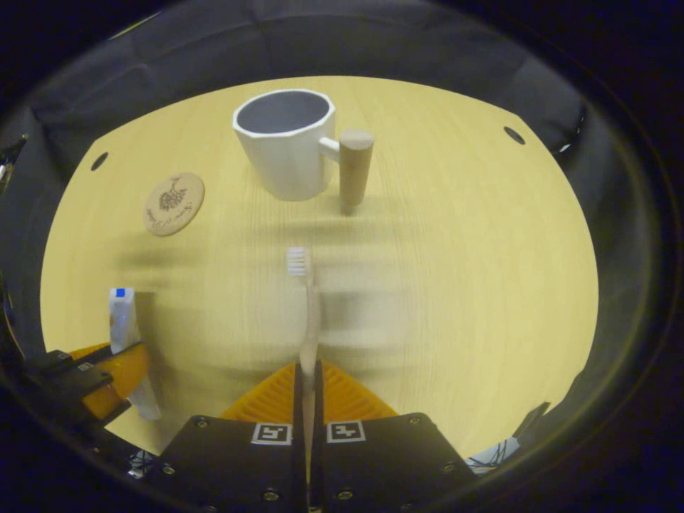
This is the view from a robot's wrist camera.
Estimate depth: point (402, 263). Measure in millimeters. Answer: 215 mm
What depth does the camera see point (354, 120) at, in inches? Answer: 11 in
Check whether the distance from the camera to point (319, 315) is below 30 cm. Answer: yes
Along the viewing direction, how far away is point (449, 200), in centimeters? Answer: 24 cm
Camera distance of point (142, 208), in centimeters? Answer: 21 cm
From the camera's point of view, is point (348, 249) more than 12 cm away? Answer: yes
